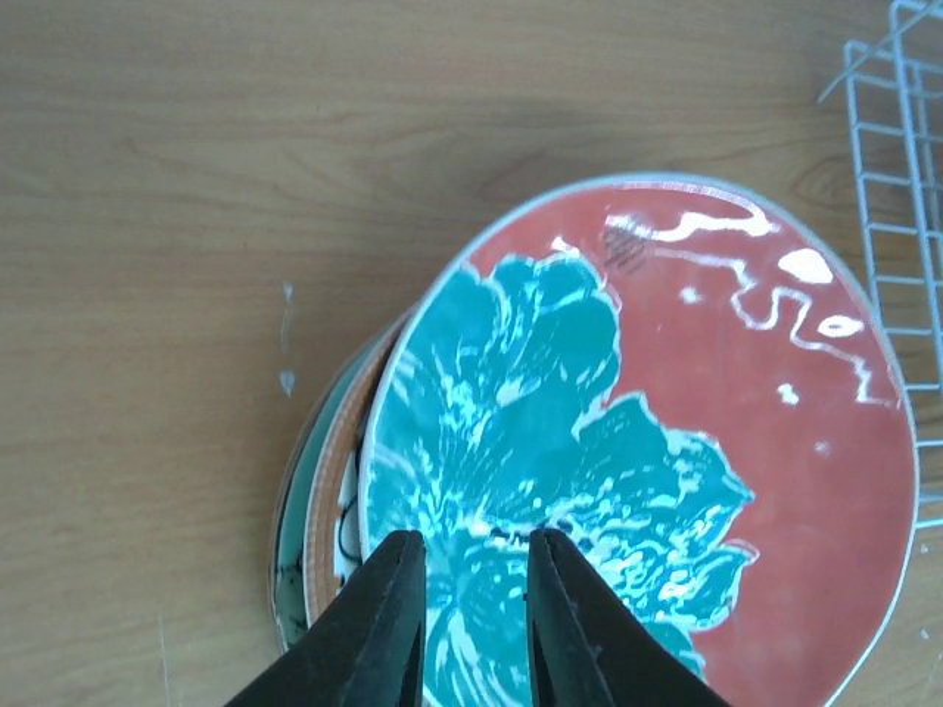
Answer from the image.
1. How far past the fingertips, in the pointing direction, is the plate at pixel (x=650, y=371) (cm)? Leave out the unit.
12
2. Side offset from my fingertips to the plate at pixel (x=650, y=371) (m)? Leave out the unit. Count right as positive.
0.07
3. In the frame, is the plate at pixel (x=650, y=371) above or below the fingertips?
above
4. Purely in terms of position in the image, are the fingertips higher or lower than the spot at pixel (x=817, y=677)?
higher
